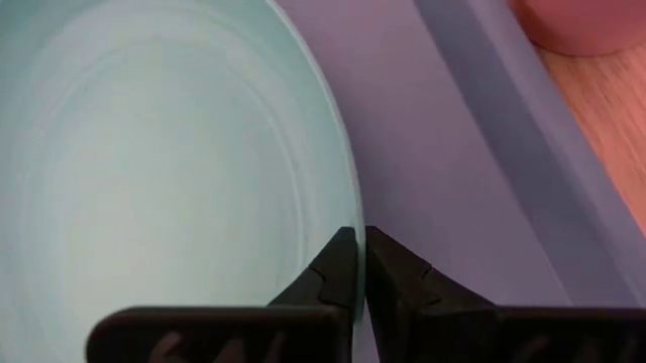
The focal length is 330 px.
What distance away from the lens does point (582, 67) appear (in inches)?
4.72

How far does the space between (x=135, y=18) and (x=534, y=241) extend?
0.186m

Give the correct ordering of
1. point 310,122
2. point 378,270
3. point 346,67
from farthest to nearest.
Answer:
point 346,67, point 310,122, point 378,270

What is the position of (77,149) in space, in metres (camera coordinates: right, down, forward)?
(-0.115, -0.016, 0.151)

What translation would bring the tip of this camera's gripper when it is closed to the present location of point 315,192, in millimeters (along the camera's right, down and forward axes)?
(-14, -15, 13)

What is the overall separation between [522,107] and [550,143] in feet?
0.049

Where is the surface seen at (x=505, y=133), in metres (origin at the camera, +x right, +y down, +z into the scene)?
(0.066, -0.018, 0.118)

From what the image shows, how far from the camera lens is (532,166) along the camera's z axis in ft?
0.371

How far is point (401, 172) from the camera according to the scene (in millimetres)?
137

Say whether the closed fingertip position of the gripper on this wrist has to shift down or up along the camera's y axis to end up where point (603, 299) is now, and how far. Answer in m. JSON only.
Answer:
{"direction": "down", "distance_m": 0.020}

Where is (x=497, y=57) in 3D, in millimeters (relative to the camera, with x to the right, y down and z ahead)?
(60, -43, 111)

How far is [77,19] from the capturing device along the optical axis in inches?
5.75

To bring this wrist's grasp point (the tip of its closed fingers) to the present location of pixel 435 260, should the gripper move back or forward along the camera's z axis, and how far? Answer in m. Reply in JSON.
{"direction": "forward", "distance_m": 0.021}

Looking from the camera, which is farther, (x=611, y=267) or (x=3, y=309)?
(x=3, y=309)

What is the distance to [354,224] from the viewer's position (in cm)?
10.5

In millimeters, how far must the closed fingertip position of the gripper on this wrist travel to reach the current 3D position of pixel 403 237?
34

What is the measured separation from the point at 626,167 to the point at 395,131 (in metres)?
0.082

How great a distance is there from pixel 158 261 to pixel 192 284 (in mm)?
19

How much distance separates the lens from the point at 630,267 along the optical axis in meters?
0.096

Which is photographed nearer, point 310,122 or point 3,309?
point 310,122

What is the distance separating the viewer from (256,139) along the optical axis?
0.132 m

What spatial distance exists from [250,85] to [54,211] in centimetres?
11.6

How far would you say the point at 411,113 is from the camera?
0.137 m

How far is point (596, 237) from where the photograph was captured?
0.101 meters

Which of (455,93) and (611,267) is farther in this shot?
(455,93)

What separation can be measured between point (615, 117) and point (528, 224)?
0.159 feet

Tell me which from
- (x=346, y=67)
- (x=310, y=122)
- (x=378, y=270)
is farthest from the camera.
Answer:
(x=346, y=67)
